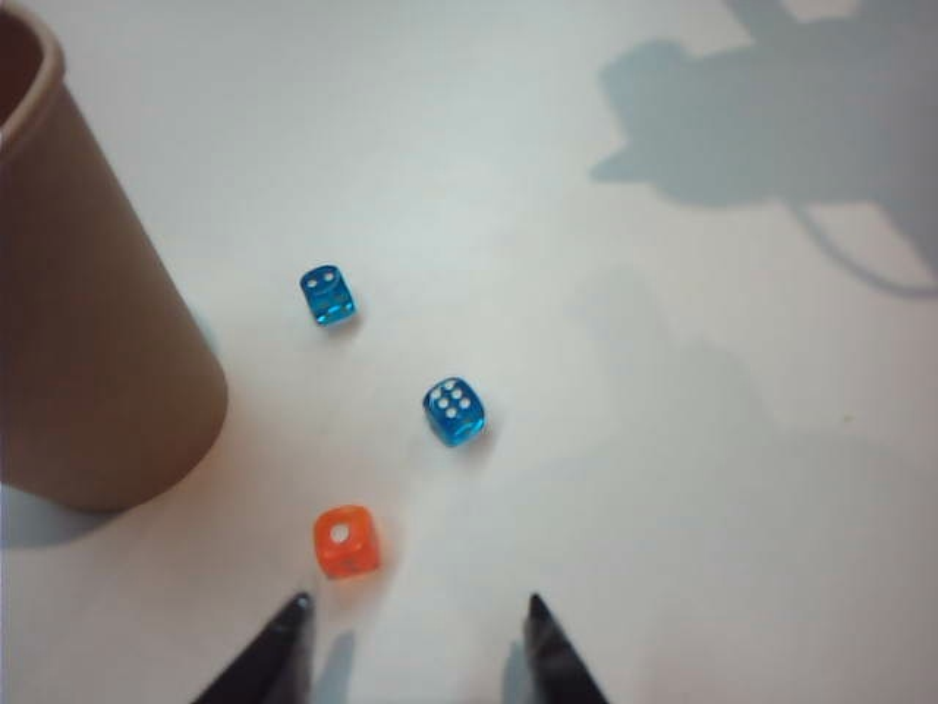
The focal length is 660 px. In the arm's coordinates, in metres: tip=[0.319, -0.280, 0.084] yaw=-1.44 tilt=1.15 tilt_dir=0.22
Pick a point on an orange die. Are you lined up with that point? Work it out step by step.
Orange die: at (343, 531)
Going straight down, the gripper lands at: (480, 688)
Gap right in the image ≈ -0.028 m
Gap up in the image ≈ 0.028 m
Image right, in the arm's axes = (cos(yaw), sin(yaw)) = (cos(-1.44), sin(-1.44)) = (0.130, -0.991)
Image up, in the arm's axes = (-sin(yaw), cos(yaw)) = (0.991, 0.130)
Move = gap right · image right + gap up · image up = -0.028 · (0.130, -0.991) + 0.028 · (0.991, 0.130) = (0.024, 0.031) m
New position = tip + move = (0.319, -0.280) + (0.024, 0.031) = (0.343, -0.249) m
Distance to move = √(0.024² + 0.031²) = 0.039 m
Lined up (within 0.02 m)? 0.039 ≥ 0.02, so no
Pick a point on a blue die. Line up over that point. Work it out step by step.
Blue die: at (455, 409)
Going straight down, the gripper lands at: (480, 688)
Gap right in the image ≈ -0.005 m
Gap up in the image ≈ 0.057 m
Image right, in the arm's axes = (cos(yaw), sin(yaw)) = (cos(-1.44), sin(-1.44)) = (0.130, -0.991)
Image up, in the arm's axes = (-sin(yaw), cos(yaw)) = (0.991, 0.130)
Move = gap right · image right + gap up · image up = -0.005 · (0.130, -0.991) + 0.057 · (0.991, 0.130) = (0.056, 0.012) m
New position = tip + move = (0.319, -0.280) + (0.056, 0.012) = (0.375, -0.268) m
Distance to move = √(0.056² + 0.012²) = 0.057 m
Lined up before the move (within 0.02 m)? 0.057 ≥ 0.02, so no
